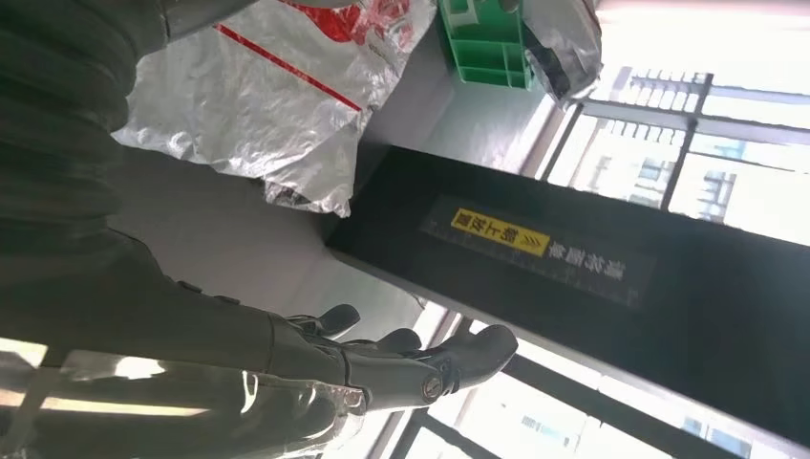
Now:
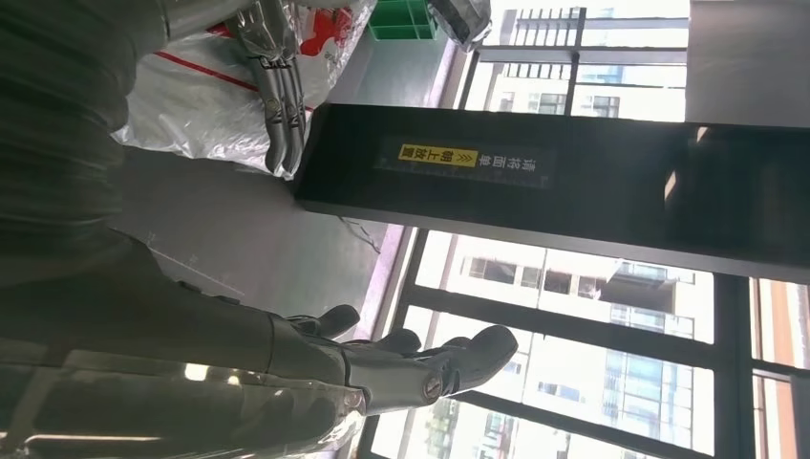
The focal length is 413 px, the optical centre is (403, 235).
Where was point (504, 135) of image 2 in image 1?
[588, 223]
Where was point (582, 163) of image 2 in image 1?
[688, 283]
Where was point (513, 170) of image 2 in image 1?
[591, 272]
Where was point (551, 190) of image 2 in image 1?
[638, 311]
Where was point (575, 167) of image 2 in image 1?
[677, 288]
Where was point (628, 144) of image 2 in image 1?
[762, 273]
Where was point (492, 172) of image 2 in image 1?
[563, 268]
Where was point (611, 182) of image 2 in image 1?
[729, 320]
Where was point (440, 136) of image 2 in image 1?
[507, 208]
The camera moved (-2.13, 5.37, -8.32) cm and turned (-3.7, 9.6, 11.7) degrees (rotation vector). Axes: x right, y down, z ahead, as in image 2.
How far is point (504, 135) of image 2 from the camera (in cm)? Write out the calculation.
Same point in image 1: (588, 223)
Lens distortion: small
Corrected for the turn = (588, 223) rotated by (3.7, -9.6, -11.7) degrees = (503, 169)
Shift in y = 169 - 135 = 34 px
Pixels from centre = 169 - 235 = -66 px
Depth = (focal length * move down - pixels from centre * move ahead) / shift = (413 * 5.37 - (-66) * (-8.32)) / 34 = (2217.81 - 549.12) / 34 = 1668.69 / 34 = 49.1 cm
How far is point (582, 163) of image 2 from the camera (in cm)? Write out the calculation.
Same point in image 1: (688, 283)
Lens distortion: small
Corrected for the turn = (688, 283) rotated by (3.7, -9.6, -11.7) degrees = (597, 207)
Shift in y = 207 - 163 = 44 px
Pixels from centre = 207 - 235 = -28 px
Depth = (focal length * move down - pixels from centre * move ahead) / shift = (413 * 5.37 - (-28) * (-8.32)) / 44 = (2217.81 - 232.96) / 44 = 1984.85 / 44 = 45.1 cm
